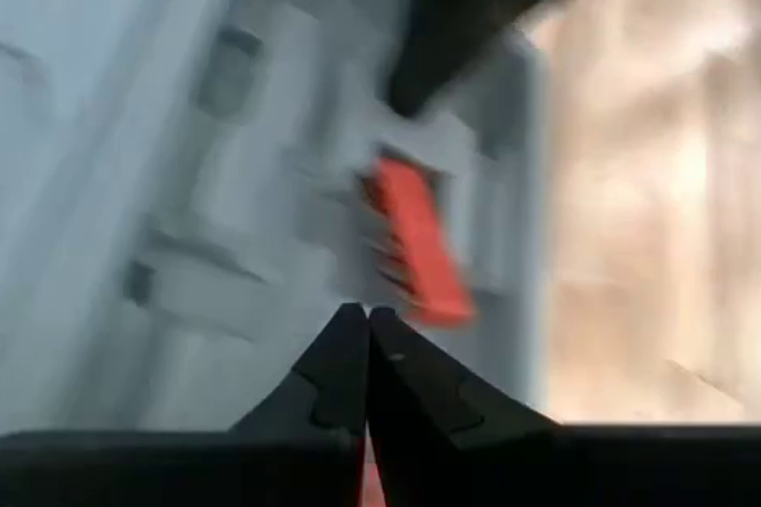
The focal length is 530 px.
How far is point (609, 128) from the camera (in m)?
0.24
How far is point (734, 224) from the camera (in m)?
0.25
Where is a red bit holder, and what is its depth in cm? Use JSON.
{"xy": [405, 204], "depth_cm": 14.2}
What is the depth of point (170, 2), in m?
0.15
